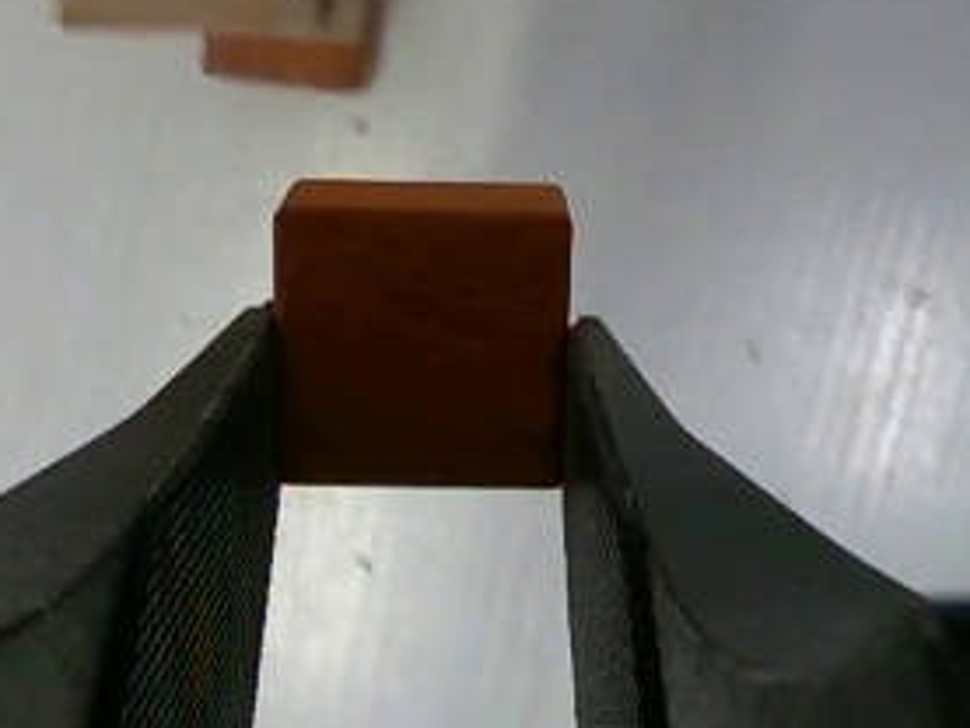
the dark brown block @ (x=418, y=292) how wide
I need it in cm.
2.9 cm
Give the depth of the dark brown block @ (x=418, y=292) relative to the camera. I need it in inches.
5.5 in
